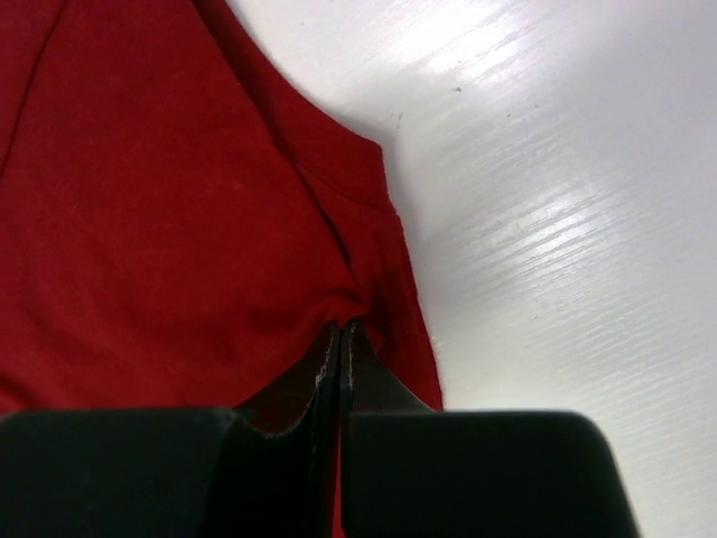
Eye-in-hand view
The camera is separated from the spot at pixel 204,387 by 178 mm.
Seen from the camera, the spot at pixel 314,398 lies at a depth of 84 mm.
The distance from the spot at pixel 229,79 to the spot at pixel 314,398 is 105 mm.
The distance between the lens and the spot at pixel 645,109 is 131 mm.
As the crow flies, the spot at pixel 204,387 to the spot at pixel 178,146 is 94 mm.
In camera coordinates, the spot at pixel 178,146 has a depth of 150 mm.
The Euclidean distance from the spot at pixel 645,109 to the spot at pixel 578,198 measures 31 mm.
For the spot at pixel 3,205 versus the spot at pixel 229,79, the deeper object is the spot at pixel 3,205.
